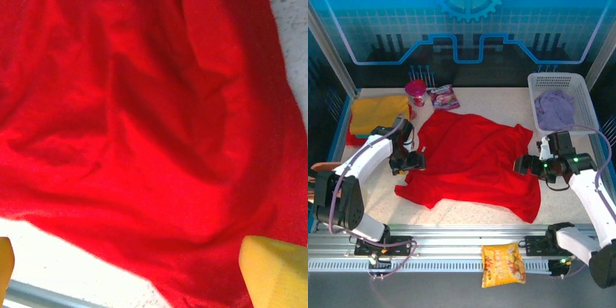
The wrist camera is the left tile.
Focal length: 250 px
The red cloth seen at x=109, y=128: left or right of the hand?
Left, that's it.
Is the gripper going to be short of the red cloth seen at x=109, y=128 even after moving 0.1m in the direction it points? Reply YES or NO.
YES
